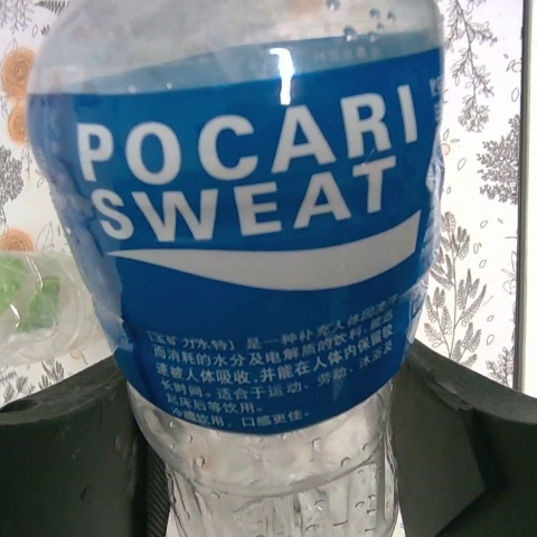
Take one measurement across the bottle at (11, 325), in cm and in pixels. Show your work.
Real size ≈ 6.0 cm
Endpoints: (11, 252), (11, 365)
Apparent size = 365 - 252 = 113 px
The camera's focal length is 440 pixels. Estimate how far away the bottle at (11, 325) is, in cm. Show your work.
Depth = focal length * real size / apparent size = 440 * 6.0 / 113 = 23.4 cm
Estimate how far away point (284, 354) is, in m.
0.064
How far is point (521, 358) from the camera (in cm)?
27.1
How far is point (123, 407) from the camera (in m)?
0.084
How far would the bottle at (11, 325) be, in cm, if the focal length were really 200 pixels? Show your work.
Depth = focal length * real size / apparent size = 200 * 6.0 / 113 = 10.6 cm
